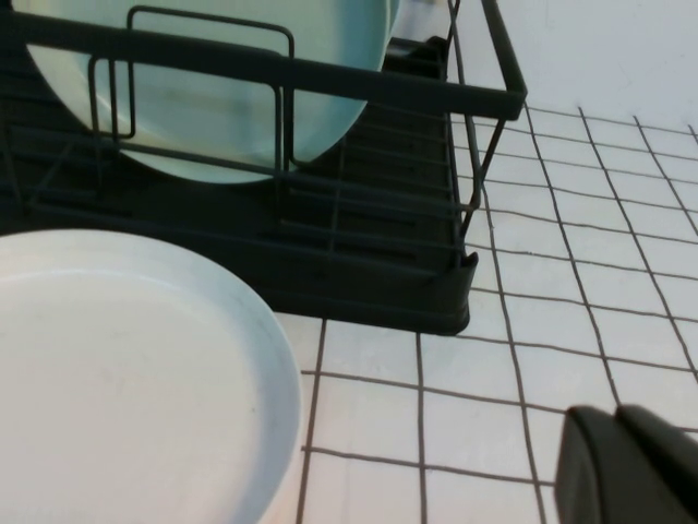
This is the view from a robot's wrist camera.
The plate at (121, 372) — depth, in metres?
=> 0.28 m.
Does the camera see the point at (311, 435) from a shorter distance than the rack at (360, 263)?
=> Yes.
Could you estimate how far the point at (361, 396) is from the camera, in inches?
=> 12 in.
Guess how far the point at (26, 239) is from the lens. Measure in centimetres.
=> 30 cm.
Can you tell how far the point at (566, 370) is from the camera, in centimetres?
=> 33 cm.
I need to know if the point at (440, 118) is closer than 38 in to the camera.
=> Yes.
